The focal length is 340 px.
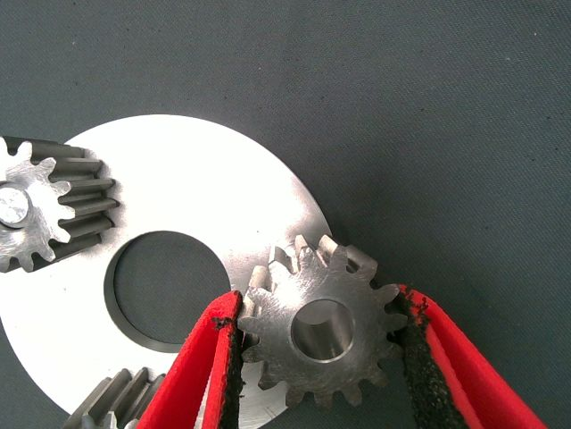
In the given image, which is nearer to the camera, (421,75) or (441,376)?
(441,376)

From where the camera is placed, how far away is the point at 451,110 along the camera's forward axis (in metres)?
0.134

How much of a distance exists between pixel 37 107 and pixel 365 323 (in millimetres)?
144

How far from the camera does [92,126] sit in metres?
0.133

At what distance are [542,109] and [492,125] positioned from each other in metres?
0.021

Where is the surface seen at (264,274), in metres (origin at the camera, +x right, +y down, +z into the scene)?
(-0.007, 0.018, 0.093)

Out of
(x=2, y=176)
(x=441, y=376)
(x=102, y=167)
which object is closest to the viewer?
(x=441, y=376)

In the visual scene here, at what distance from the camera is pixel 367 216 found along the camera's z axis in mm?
138

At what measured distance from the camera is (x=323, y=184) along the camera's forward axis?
0.135 metres

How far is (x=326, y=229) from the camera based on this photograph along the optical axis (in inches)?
5.21

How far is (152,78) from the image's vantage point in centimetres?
13.0

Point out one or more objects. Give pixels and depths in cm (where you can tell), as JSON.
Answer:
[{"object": "smooth satin metal disc", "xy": [214, 201], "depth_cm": 13.0}, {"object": "smaller gear", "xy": [320, 328]}]

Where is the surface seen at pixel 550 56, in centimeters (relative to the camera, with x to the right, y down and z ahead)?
(10.1, -5.9, 13.2)

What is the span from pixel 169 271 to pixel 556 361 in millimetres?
171

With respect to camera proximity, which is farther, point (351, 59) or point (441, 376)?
point (351, 59)

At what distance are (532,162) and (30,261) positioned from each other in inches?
7.27

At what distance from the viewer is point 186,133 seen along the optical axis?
12.7cm

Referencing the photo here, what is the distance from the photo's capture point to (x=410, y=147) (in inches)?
5.31
